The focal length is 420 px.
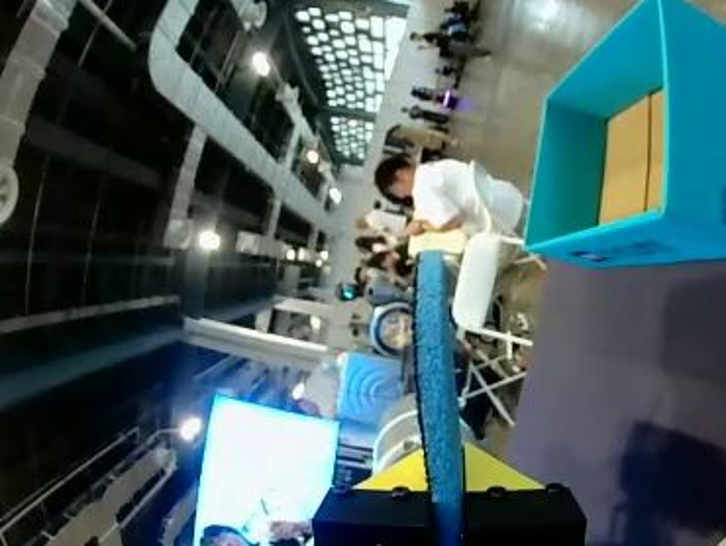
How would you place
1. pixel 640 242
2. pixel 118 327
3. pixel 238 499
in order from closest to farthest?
pixel 640 242 < pixel 238 499 < pixel 118 327

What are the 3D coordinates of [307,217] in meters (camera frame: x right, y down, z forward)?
(-1.082, -1.056, 7.794)

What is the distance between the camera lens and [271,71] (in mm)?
6948

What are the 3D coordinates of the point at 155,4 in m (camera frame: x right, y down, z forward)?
(-2.676, -3.145, 3.737)

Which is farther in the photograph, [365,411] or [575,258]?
[365,411]

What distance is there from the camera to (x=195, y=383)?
6.686m

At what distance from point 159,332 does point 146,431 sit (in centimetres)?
155.0

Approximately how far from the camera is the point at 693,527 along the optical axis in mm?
268

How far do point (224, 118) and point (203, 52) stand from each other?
1.204m

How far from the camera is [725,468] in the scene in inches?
10.09

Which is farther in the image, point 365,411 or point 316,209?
point 316,209

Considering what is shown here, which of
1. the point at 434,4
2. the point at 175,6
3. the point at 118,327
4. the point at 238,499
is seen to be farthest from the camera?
the point at 434,4

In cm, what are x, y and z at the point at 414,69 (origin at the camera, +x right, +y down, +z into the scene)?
(80.1, -375.0, 694.5)

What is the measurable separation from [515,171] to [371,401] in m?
2.469

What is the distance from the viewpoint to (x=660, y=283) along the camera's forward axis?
17.59 inches

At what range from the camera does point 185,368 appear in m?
6.391

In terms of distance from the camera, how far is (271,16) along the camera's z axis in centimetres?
643.7

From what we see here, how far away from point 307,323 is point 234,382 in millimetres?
1706

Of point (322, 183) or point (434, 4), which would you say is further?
point (322, 183)

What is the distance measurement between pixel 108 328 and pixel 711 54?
618.6 cm

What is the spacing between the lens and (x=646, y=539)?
1.101ft

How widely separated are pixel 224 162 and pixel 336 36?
312.4 cm

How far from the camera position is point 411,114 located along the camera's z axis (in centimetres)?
706.2
